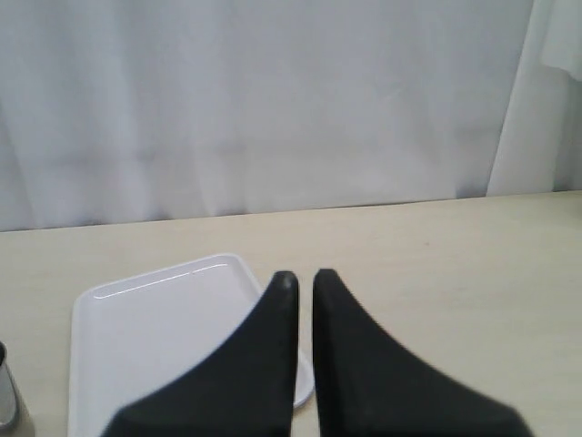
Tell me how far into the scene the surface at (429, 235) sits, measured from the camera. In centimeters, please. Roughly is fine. about 65 centimetres
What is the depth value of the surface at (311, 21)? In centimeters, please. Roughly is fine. about 61 centimetres
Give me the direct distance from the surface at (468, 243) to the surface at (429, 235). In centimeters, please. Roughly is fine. about 5 centimetres
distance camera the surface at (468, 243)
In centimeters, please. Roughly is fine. about 62 centimetres
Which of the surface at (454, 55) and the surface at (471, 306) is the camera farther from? the surface at (454, 55)
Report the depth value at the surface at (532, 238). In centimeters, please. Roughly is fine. about 63 centimetres
